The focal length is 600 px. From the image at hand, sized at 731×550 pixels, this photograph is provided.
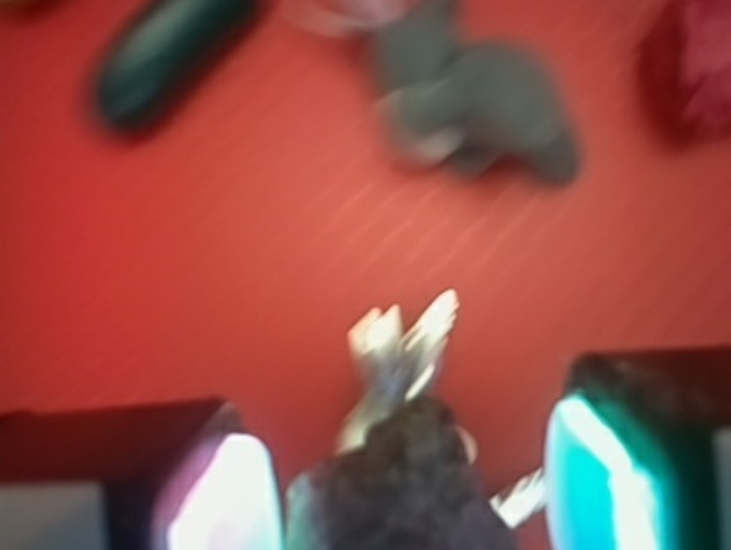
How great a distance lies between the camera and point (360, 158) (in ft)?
0.63

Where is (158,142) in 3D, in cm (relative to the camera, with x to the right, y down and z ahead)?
(-6.7, -4.3, 19.5)

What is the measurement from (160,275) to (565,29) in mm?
154

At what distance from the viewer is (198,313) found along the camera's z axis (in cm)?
19.4

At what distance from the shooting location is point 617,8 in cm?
18.7

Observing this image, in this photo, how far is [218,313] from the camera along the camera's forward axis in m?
0.19

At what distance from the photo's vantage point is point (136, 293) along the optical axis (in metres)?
0.20

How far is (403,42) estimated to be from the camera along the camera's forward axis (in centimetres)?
17.6

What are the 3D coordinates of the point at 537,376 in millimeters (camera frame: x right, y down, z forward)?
(54, 32, 187)

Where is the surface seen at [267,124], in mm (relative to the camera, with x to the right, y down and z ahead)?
(-32, -48, 193)

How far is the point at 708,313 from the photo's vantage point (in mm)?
184

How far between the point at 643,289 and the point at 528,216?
0.04m

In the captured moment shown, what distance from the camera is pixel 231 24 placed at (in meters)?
0.18

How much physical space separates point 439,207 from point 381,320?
0.04 metres

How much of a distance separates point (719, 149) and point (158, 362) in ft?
0.64

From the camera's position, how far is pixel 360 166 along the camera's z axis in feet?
0.63

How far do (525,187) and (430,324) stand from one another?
53 millimetres

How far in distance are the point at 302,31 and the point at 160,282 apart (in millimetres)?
93
